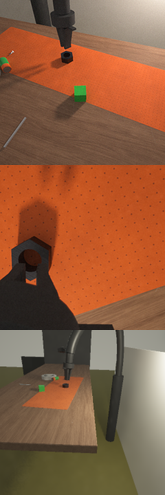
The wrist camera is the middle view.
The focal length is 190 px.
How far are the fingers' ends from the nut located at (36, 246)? Roughly 33 mm.
